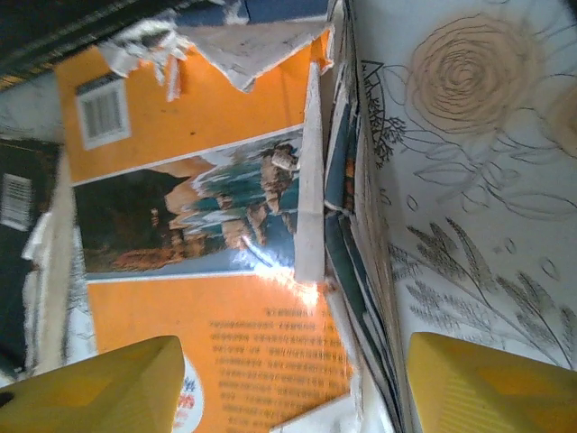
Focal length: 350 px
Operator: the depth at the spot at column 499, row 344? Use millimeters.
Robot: About 120 mm.
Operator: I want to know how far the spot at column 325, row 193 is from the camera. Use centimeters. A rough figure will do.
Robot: About 12 cm.
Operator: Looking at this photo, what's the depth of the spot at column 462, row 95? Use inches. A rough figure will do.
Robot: About 5 in.
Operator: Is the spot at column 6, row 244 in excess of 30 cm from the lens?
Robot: No.
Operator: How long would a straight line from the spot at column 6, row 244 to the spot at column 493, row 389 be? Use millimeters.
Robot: About 253 mm.
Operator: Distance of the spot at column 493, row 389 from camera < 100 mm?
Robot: Yes.
